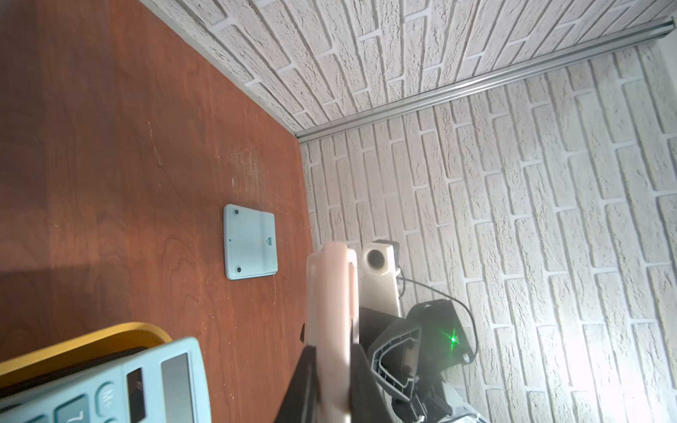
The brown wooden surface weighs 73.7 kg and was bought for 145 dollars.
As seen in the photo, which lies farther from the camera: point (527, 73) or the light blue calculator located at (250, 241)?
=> Point (527, 73).
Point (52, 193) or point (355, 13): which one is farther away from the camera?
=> Point (355, 13).
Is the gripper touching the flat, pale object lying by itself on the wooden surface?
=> No, it isn't
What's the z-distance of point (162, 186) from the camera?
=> 30.1 centimeters.
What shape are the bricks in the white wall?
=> Rectangular
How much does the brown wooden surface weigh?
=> 73.7 kg
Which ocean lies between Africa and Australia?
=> The Indian Ocean lies between Africa and Australia.
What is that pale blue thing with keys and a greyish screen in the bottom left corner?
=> A calculator
